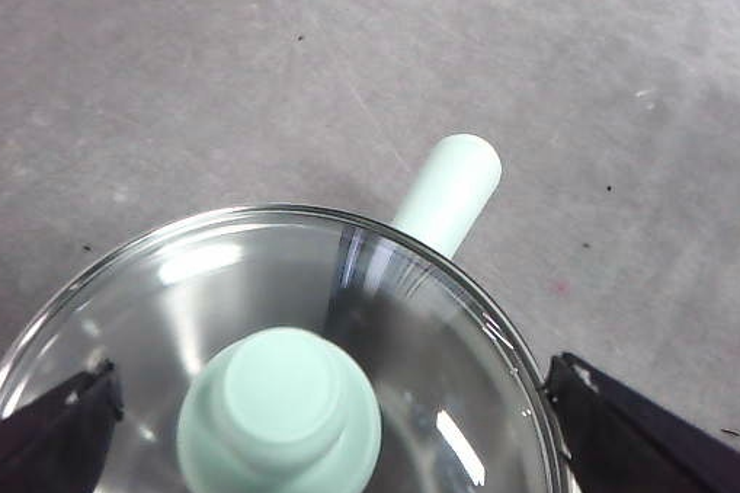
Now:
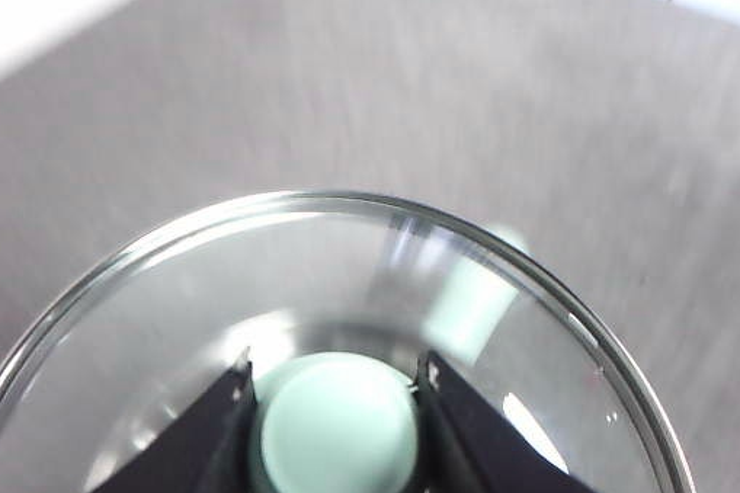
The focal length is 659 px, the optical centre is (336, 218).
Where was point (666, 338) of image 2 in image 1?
[633, 246]
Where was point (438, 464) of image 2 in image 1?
on the gripper
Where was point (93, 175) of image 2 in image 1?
[18, 82]
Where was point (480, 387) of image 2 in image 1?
moved
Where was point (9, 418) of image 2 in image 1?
moved
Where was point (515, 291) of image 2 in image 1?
moved
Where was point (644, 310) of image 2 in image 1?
[611, 219]
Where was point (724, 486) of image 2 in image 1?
[691, 392]
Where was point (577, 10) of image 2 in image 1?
out of view
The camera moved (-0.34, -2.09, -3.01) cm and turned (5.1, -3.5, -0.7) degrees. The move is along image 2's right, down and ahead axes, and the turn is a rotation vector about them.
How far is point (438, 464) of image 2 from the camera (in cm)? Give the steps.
Same point in image 1: it moves with the camera, so can't triangulate
Estimated depth ≈ 10.2 cm
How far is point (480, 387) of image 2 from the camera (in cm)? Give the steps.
Same point in image 1: it moved, so can't triangulate
Estimated depth ≈ 17.1 cm
